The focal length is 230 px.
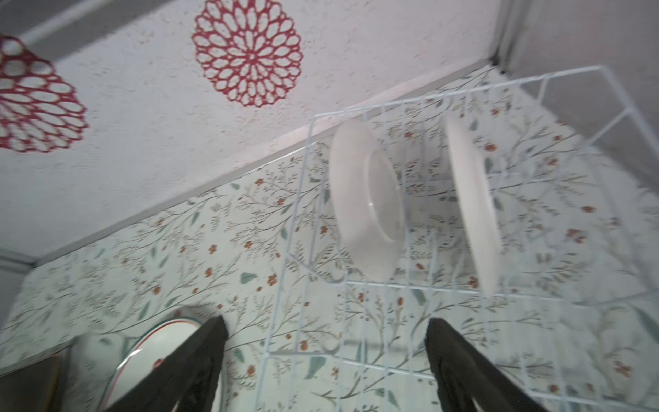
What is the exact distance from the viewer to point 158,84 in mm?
378

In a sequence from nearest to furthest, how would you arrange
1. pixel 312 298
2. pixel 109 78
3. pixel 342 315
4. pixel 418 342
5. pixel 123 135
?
pixel 418 342, pixel 342 315, pixel 312 298, pixel 109 78, pixel 123 135

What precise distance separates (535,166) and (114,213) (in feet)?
2.737

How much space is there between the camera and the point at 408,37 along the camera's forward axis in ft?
1.386

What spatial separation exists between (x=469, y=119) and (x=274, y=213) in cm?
37.4

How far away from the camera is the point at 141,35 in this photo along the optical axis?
0.327 m

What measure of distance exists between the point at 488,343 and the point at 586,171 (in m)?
0.254

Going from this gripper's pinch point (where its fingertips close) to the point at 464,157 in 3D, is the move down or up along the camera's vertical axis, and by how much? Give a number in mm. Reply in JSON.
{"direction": "up", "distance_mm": 83}

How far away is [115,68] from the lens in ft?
1.140

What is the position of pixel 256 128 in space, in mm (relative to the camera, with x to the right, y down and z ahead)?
(-148, -143, 484)

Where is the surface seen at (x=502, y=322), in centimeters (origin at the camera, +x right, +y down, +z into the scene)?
(19.3, 12.5, 25.3)

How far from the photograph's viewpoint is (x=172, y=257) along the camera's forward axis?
440 mm

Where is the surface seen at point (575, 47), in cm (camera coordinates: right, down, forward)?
(39.1, -22.6, 36.2)

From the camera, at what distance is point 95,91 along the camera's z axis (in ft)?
1.189

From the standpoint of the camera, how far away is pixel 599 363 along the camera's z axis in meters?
0.219

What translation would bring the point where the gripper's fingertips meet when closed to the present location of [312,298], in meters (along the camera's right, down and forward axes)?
(-0.020, 0.080, 0.233)

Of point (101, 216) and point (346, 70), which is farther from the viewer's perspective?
point (101, 216)

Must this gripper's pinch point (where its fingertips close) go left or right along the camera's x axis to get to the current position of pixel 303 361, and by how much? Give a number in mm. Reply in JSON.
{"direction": "left", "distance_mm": 30}

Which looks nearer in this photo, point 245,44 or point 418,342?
point 418,342

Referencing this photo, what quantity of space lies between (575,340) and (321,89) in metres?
0.482

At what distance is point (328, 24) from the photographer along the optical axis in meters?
0.376

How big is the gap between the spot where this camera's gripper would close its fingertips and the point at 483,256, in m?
0.146

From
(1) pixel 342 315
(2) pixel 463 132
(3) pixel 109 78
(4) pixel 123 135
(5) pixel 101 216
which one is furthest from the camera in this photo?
(5) pixel 101 216

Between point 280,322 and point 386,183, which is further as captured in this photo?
point 280,322

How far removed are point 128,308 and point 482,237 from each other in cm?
55.2

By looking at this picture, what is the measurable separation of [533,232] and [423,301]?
0.161 meters

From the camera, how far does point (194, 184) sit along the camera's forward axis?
1.759 feet
